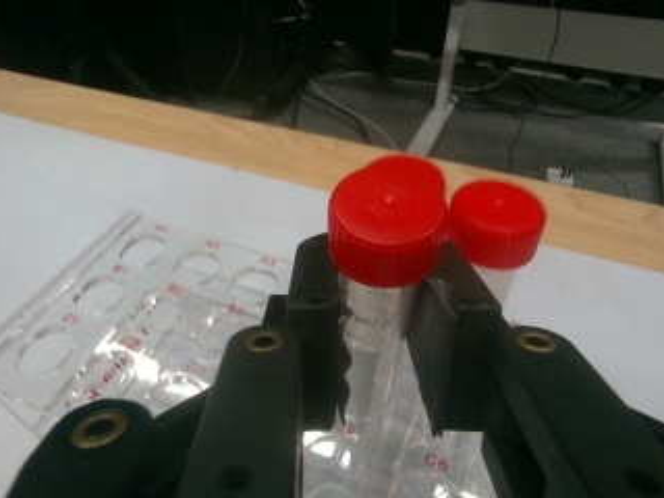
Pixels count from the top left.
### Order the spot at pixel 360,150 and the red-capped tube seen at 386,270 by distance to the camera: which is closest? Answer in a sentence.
Looking at the spot at pixel 360,150 and the red-capped tube seen at 386,270, the camera sits closer to the red-capped tube seen at 386,270.

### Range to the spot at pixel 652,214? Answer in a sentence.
The spot at pixel 652,214 has a depth from the camera of 323 mm.

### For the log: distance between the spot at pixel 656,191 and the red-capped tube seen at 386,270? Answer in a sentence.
Measured point to point, the spot at pixel 656,191 and the red-capped tube seen at 386,270 are 1583 mm apart.

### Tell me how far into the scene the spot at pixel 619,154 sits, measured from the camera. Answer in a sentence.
From the lens, the spot at pixel 619,154 is about 1456 mm away.

